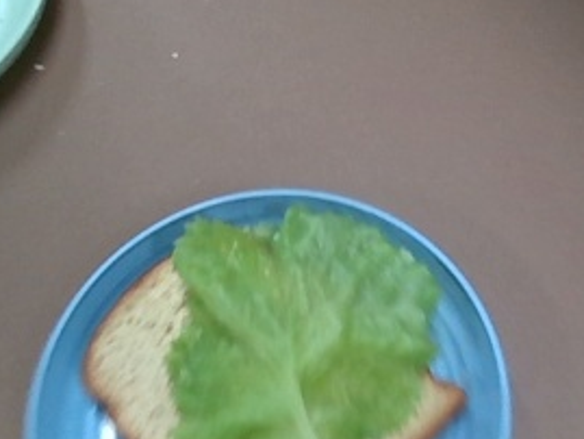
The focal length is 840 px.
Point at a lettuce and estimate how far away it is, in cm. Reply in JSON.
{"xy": [300, 355], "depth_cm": 32.3}
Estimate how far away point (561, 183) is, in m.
0.41
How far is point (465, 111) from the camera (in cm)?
42.7
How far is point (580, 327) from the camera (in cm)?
38.1
